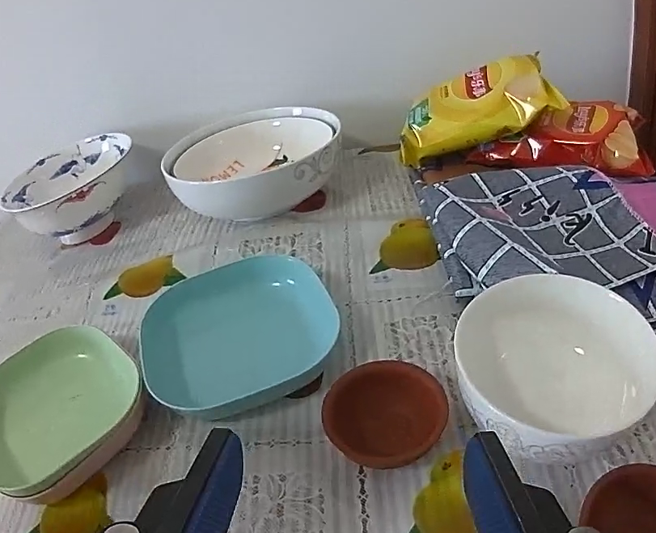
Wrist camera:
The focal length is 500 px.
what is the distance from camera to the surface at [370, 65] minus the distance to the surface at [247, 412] ~26.8 centimeters
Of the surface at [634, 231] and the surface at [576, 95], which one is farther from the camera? the surface at [576, 95]
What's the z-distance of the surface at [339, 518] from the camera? ~24.7 centimeters
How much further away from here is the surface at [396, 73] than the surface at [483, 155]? ~7.7 centimeters
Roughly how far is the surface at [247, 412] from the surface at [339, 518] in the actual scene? ~10.0 centimeters
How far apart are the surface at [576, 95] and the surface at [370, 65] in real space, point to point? ~28.8 centimeters
